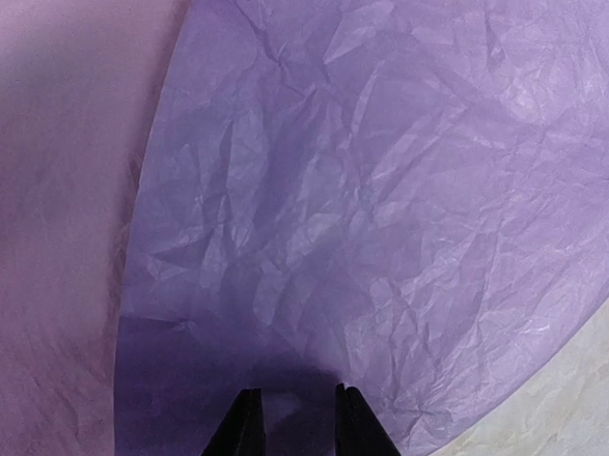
Distance of the point at <460, 161> from the lens? Report lengths in metres. Tell me briefly. Seen from the camera, the point at <460, 161> lies at a depth of 0.10 metres.
The point at <14, 274> to the point at <202, 435>, how far? Report lengths in metres. Tell me briefly. distance from the point at <14, 274> to the point at <202, 435> is roughly 0.08 metres
Kindly provide the distance between the crinkled paper near <377, 179> and the point at <298, 182>. Report lengths in metres. Tell me briefly. The Euclidean distance from the crinkled paper near <377, 179> to the point at <298, 182> measures 0.02 metres.
